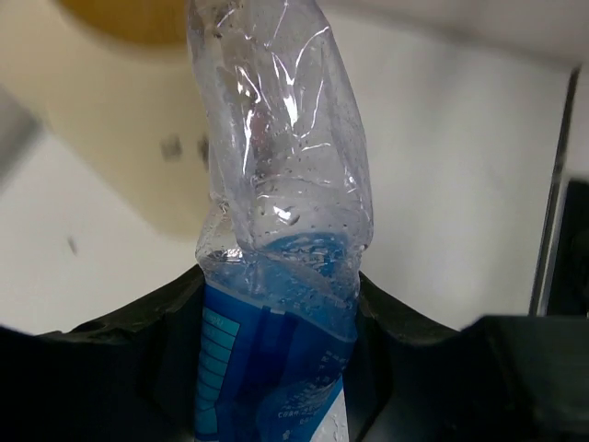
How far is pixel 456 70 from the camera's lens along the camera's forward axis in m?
0.555

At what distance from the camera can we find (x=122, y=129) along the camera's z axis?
0.252 meters

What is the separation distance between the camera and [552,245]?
0.445 metres

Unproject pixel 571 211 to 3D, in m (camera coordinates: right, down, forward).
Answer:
(0.352, -0.017, 0.454)

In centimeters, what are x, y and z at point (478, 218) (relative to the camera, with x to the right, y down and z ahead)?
(23.7, -0.7, 46.5)

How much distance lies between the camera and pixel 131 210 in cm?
48.5

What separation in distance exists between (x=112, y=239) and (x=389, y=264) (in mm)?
357

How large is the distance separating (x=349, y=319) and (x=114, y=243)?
1.441 feet

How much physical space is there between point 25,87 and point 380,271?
1.244 feet

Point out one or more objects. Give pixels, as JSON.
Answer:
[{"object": "bottle", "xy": [281, 184]}]

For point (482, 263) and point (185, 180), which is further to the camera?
point (482, 263)

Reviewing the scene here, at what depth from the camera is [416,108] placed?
0.532 meters

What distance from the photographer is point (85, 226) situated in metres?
0.478

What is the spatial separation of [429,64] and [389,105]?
103mm

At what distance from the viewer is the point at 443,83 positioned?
1.794ft

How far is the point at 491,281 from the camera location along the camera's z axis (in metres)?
0.434

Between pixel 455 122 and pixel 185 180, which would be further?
pixel 455 122

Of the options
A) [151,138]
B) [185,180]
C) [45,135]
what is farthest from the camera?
[45,135]
